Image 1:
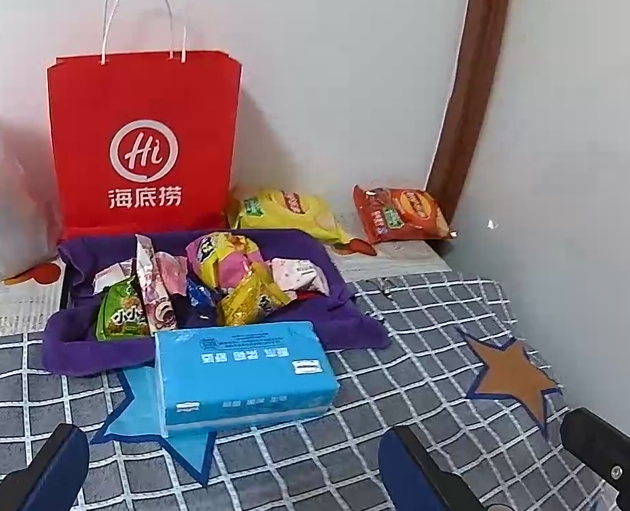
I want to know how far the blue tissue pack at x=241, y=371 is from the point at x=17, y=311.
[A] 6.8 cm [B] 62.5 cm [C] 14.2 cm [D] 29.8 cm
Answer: D
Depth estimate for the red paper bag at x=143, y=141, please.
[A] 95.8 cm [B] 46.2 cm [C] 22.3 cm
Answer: B
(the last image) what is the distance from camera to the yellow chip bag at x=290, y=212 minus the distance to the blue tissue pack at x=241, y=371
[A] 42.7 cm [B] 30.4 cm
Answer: B
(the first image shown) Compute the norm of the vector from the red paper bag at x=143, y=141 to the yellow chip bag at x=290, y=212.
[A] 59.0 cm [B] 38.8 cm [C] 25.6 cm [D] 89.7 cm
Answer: C
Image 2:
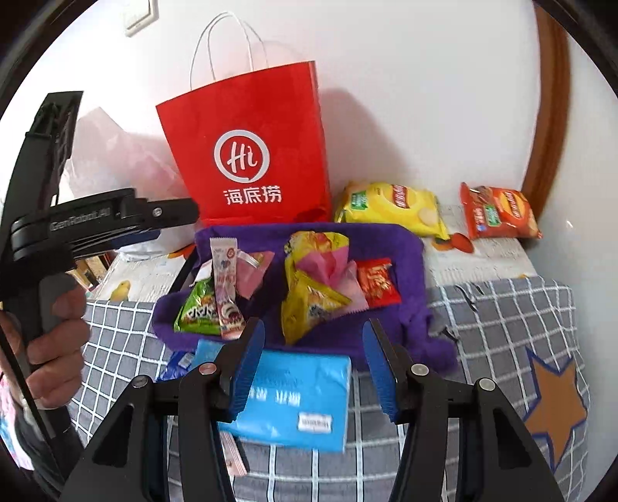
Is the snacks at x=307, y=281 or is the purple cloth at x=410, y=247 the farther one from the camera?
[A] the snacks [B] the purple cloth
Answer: B
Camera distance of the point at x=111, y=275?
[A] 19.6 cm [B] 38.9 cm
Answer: B
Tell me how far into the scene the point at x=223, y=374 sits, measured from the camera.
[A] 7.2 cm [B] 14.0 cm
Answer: A
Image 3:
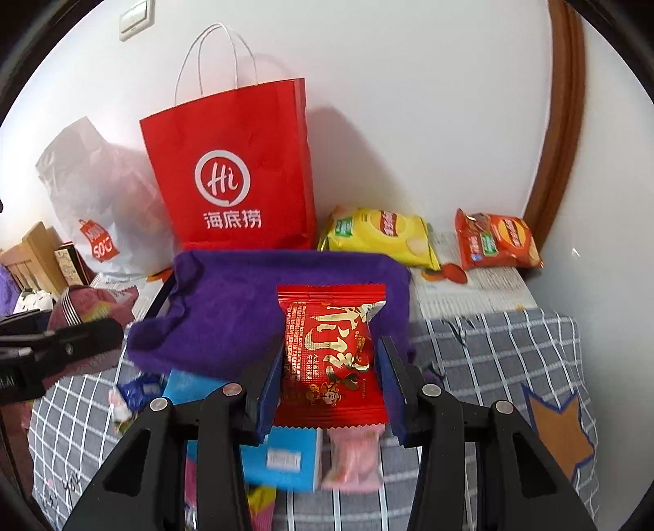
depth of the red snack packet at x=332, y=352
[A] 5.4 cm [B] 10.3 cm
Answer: B
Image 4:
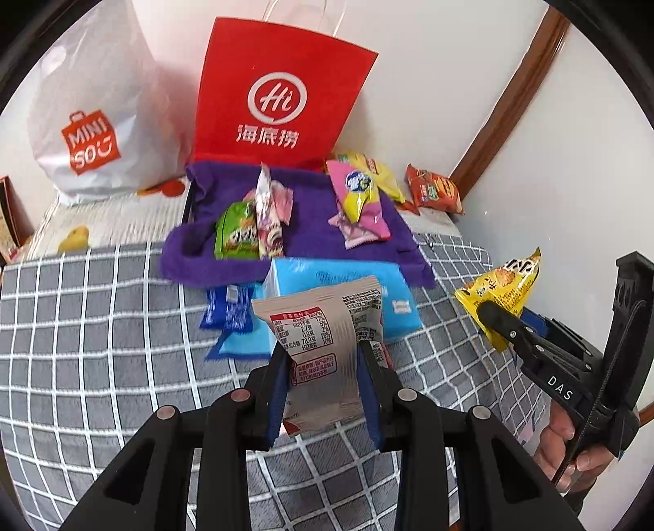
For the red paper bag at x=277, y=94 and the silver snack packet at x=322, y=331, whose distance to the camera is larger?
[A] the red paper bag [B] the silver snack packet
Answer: A
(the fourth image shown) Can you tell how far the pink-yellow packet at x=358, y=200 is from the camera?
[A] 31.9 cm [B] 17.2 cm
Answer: A
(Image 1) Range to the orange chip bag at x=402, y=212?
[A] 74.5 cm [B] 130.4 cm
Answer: A
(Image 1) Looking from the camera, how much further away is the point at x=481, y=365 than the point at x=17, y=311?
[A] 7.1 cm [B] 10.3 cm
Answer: B
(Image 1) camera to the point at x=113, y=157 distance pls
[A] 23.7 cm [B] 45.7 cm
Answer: B
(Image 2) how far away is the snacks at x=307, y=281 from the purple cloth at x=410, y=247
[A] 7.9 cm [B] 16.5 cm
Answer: B
